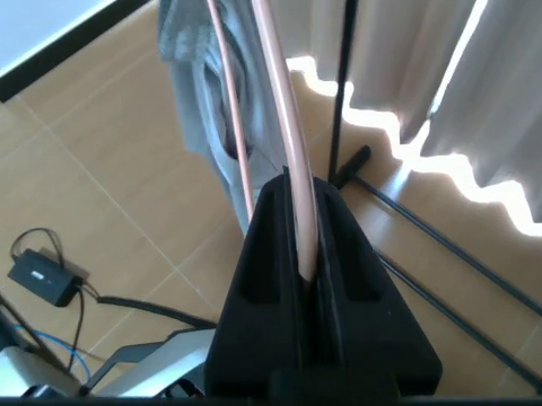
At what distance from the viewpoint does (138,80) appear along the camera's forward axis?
1371 mm

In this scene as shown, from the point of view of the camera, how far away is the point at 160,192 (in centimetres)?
119.4

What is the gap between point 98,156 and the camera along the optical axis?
1.28 metres

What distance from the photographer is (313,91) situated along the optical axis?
116.7 centimetres

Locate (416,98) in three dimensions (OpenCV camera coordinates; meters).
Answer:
(0.396, -0.285, 0.996)

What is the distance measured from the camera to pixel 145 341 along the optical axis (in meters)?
1.01

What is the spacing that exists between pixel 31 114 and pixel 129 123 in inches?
16.96

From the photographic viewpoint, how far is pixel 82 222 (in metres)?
1.20

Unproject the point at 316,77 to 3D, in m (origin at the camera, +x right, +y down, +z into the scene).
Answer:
(0.148, -0.409, 1.189)

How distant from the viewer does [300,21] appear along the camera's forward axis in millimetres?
1039

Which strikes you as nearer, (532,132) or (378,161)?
(532,132)

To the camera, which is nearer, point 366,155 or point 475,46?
point 475,46

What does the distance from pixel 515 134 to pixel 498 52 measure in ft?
0.74

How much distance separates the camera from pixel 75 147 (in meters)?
1.31

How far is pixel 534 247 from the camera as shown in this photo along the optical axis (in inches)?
38.42

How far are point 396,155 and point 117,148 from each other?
36.96 inches

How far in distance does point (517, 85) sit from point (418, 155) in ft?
1.17

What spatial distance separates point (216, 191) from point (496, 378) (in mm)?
907

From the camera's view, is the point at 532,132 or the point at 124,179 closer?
the point at 532,132

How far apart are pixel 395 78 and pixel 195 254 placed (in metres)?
0.75

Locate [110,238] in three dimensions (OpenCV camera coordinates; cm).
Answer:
(-51.1, 11.3, 115.9)
